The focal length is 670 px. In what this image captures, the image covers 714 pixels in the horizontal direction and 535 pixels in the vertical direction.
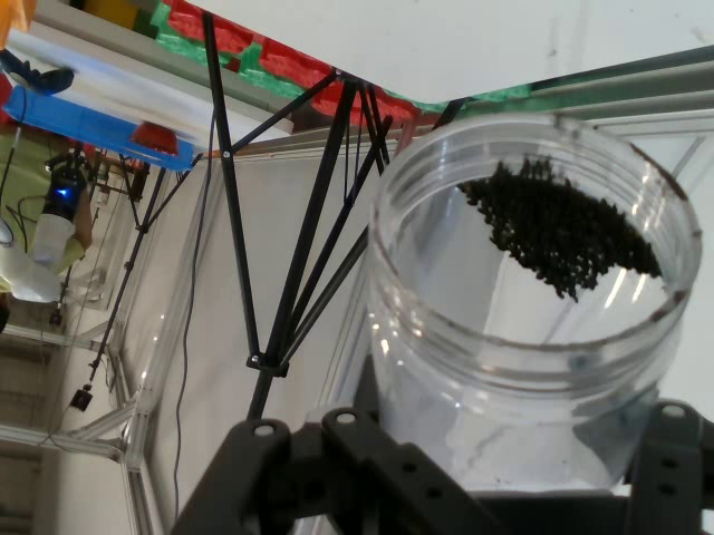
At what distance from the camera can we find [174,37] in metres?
1.117

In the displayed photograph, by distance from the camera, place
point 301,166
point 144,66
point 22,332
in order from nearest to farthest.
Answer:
point 144,66, point 301,166, point 22,332

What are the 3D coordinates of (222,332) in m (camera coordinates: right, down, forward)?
(-0.452, 0.217, 2.275)

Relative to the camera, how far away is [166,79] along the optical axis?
128.3 cm

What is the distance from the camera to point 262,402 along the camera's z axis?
101.2cm

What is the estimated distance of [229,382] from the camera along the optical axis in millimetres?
2073

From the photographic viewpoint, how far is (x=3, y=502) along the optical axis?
4.147m

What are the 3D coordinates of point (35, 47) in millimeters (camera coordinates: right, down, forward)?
(-644, -445, 1365)

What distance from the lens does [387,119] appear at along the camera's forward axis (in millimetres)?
1174

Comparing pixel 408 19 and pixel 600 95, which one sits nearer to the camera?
pixel 408 19

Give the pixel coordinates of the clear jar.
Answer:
[524, 323]

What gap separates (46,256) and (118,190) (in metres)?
2.419

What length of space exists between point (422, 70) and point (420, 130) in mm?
434

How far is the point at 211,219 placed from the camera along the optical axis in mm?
2798

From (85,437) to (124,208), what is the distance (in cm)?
168.1

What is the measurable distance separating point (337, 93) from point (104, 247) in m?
3.420

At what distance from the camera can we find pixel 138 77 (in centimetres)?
130.0

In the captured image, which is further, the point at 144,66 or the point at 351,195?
the point at 144,66
